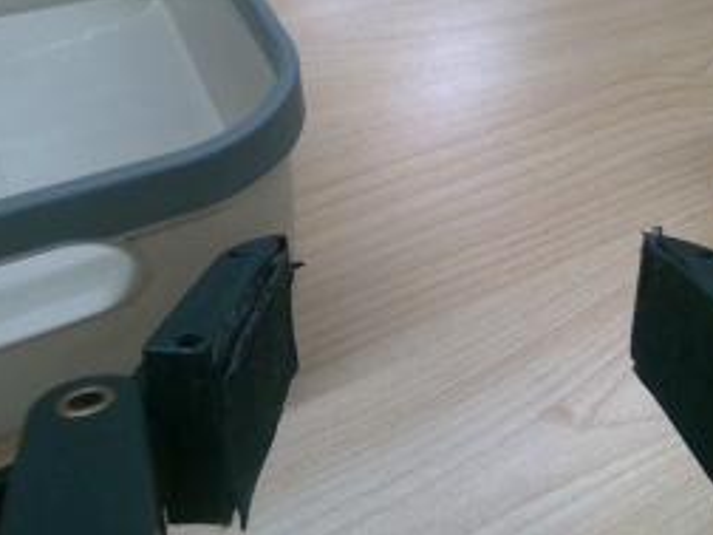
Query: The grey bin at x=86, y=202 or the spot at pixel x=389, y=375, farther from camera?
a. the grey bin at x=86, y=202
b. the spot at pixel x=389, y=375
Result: b
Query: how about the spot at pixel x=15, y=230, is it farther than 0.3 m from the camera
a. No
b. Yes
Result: a
